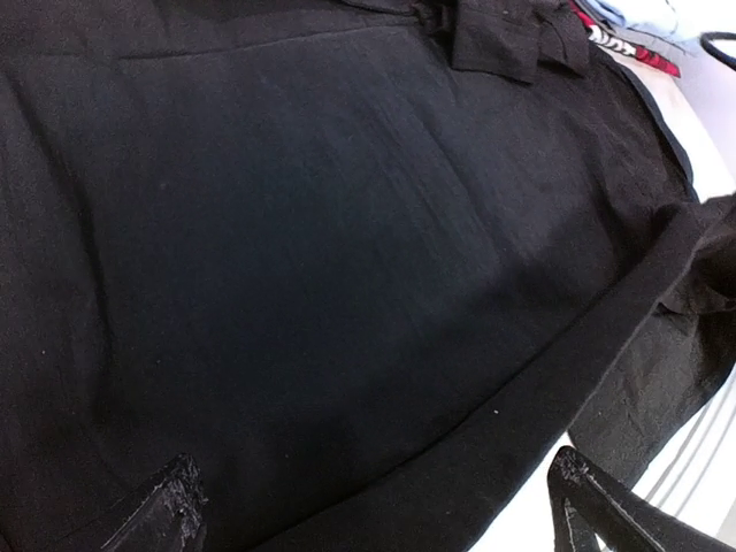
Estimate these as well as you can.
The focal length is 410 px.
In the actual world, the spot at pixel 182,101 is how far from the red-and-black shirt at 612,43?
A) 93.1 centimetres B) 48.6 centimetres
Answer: B
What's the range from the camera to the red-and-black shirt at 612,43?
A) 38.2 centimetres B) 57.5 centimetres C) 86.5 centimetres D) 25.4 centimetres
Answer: A
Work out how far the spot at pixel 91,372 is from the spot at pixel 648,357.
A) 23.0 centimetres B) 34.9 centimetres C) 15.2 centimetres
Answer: B
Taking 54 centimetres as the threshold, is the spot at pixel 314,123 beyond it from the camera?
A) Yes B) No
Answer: B
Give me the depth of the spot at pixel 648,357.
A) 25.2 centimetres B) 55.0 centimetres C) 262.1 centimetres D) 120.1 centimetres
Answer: A
